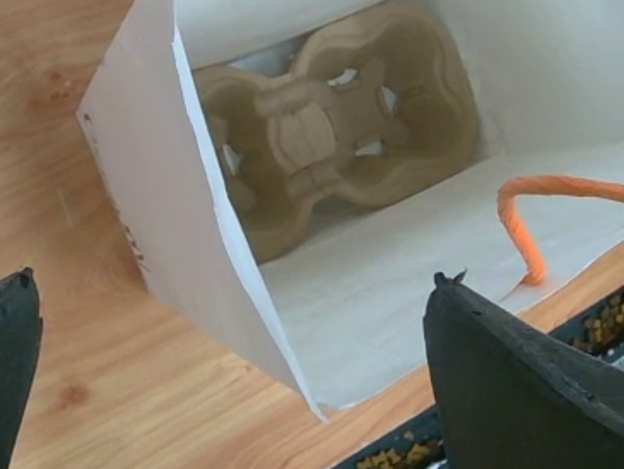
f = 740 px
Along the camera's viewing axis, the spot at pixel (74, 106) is 0.400 meters out.
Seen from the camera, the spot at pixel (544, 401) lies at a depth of 0.096 meters.
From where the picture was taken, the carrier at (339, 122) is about 0.455 meters away.
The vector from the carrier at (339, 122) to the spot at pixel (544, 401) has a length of 0.370 meters.
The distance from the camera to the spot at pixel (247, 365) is 0.440 meters.
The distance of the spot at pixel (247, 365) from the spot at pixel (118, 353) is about 0.076 meters.
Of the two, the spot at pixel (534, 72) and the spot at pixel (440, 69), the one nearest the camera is the spot at pixel (534, 72).
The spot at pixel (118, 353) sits 0.413 meters from the camera.
